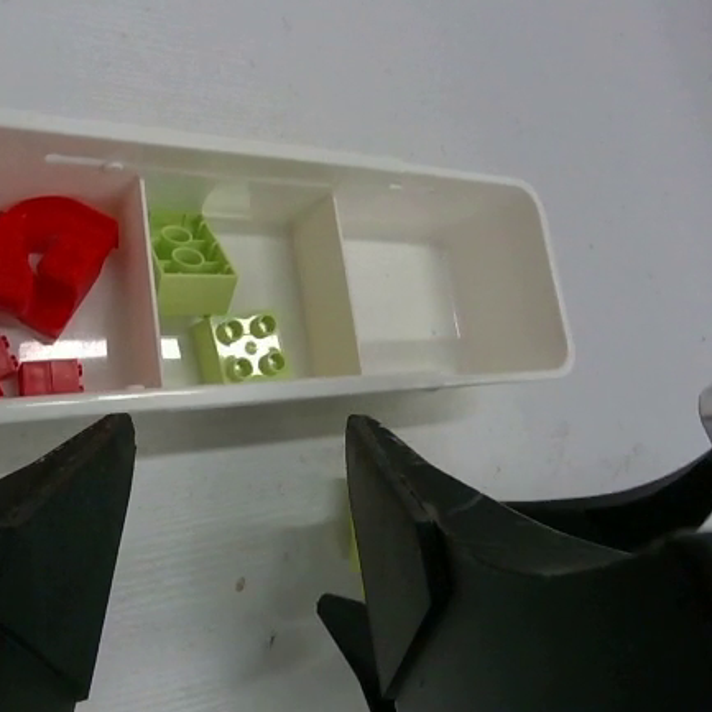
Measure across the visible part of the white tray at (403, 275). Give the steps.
True size ~ 9.7 cm
Edges: (210, 137), (214, 405)
Apparent size = sqrt((214 - 210)**2 + (405 - 137)**2) = 268 px
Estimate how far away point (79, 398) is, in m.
0.190
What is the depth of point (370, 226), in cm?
32.3
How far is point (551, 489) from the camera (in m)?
0.361
